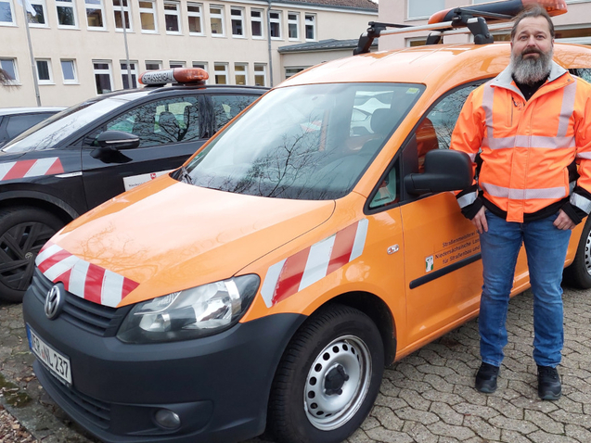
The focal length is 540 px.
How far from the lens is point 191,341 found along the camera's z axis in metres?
1.96

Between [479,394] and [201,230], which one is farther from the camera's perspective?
[479,394]

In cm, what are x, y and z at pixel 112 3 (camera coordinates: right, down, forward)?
(-1034, -1236, 3059)

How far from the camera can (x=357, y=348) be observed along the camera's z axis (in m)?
2.46

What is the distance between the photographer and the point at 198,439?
2.02 metres

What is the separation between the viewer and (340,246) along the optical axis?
2267 mm

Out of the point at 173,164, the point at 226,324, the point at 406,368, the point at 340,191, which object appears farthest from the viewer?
the point at 173,164

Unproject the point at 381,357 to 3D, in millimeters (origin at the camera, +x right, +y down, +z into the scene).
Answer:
(405, 639, 2536)

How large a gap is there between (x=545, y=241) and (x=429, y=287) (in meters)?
0.61

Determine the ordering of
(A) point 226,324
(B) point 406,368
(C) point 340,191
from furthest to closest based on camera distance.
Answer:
(B) point 406,368 → (C) point 340,191 → (A) point 226,324

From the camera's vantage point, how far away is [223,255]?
2.08 metres

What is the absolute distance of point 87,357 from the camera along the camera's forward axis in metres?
2.04

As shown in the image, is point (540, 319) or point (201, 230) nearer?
point (201, 230)

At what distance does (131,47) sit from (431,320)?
106 feet

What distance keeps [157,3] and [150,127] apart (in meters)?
30.6

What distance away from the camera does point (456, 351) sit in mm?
3302

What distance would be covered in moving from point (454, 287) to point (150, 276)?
162 centimetres

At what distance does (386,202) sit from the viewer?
250cm

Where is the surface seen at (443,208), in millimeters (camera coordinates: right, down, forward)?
(750, -68, 2742)

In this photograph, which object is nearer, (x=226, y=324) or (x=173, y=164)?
(x=226, y=324)

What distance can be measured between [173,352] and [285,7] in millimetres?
39191

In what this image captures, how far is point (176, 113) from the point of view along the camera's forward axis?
5.05 meters

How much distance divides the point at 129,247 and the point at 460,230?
5.50ft
